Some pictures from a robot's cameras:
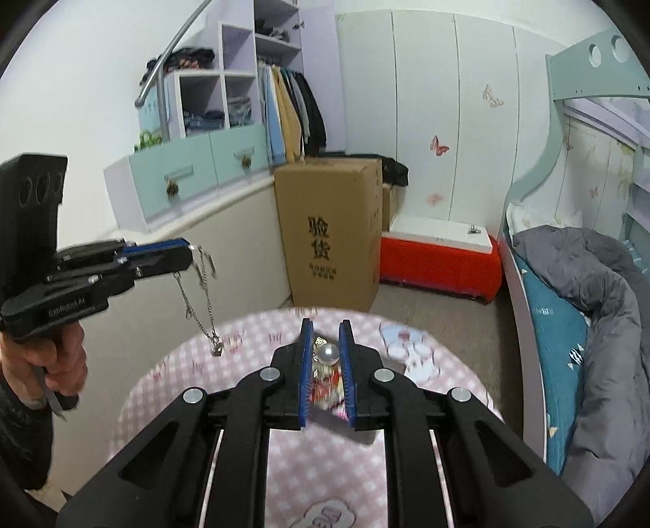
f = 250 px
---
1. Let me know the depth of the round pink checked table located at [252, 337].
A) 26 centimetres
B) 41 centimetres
B
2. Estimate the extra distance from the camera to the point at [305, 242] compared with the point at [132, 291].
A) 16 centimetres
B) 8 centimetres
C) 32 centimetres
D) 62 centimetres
D
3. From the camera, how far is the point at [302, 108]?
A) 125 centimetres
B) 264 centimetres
A
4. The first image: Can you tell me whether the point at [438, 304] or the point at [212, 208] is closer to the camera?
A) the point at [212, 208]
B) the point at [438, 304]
A
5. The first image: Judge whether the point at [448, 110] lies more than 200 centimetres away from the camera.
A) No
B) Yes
A
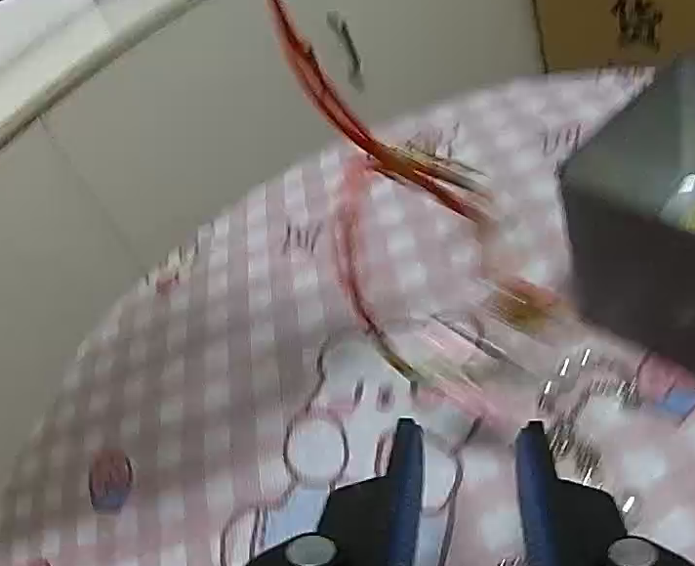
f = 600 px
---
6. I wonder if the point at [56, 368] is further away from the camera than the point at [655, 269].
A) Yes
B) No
A
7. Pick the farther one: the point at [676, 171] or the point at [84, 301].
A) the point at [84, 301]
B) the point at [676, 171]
A
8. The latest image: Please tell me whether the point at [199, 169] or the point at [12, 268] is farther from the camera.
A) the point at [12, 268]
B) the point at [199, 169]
B
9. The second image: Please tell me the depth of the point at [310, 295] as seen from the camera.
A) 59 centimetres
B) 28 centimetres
B
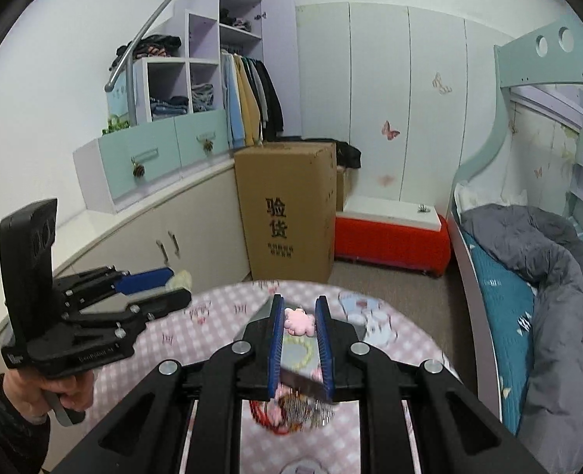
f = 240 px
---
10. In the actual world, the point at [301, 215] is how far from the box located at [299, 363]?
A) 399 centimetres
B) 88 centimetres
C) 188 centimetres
B
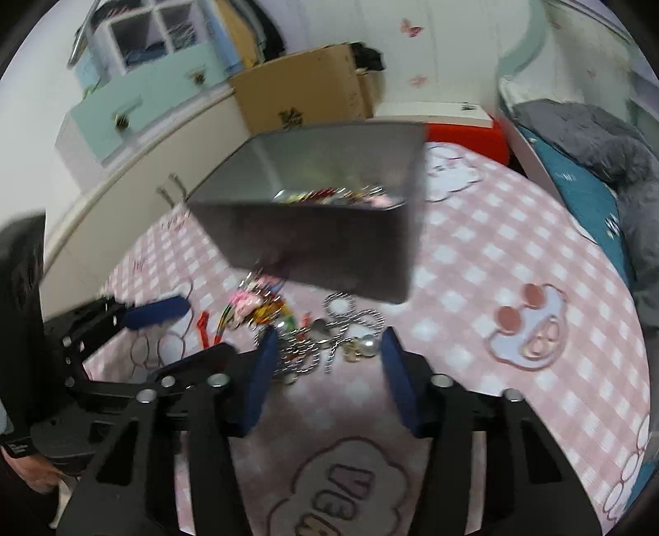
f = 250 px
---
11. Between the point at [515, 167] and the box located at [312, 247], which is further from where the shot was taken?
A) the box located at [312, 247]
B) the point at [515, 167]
B
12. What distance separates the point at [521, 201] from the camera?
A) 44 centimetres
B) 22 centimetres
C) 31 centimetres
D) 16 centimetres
D
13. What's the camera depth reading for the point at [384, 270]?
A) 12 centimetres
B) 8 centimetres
A
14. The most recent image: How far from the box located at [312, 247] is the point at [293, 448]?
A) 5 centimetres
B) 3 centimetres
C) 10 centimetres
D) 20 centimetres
C
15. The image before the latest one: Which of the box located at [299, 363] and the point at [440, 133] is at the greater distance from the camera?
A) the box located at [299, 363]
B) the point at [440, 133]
B
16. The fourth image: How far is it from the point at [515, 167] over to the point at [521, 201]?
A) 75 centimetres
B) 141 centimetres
B
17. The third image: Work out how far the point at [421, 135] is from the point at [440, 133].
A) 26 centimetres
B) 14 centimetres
B
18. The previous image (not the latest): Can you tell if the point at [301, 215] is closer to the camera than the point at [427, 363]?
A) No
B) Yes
A
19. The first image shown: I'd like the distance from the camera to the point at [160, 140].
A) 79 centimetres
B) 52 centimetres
A
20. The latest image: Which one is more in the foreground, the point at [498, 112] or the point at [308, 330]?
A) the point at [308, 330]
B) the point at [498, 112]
A
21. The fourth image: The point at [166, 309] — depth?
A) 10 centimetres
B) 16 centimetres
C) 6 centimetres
B
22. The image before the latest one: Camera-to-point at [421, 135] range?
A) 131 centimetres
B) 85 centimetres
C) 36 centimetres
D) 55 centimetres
A
